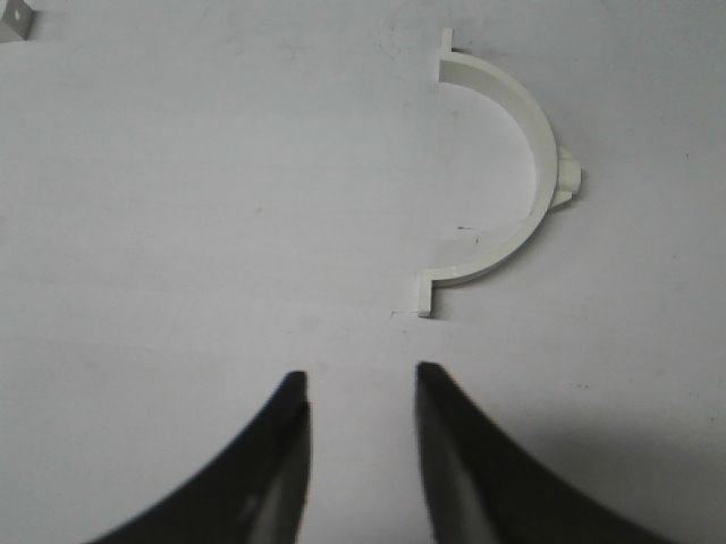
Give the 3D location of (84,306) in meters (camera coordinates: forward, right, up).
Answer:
(0.295, -0.144, -0.025)

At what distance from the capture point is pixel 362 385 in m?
0.272

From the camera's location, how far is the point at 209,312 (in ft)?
0.944

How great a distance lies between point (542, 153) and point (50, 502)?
0.295m

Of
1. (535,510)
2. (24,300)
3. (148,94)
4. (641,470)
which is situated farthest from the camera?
(148,94)

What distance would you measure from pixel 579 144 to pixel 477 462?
0.250 meters

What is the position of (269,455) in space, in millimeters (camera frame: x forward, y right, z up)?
(81, -13, -28)

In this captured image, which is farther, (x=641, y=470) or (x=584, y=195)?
(x=584, y=195)

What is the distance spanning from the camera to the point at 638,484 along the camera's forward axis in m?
0.250

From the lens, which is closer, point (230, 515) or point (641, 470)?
point (230, 515)

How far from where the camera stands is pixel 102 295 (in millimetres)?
295

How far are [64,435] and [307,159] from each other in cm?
18.6

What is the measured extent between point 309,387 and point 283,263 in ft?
0.211

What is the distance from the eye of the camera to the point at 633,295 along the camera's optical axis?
0.886 feet

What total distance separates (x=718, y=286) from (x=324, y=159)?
203mm

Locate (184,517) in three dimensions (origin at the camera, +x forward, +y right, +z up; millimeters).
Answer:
(66, -21, -30)

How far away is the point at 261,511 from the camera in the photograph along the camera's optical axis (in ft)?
0.222

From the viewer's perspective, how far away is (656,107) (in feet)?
0.957

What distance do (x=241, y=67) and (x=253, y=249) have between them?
108 millimetres

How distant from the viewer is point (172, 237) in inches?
11.78

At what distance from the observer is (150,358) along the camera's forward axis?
0.934 ft

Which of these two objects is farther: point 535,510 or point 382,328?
point 382,328

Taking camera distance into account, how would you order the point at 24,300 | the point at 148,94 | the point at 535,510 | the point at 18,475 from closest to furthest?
the point at 535,510
the point at 18,475
the point at 24,300
the point at 148,94
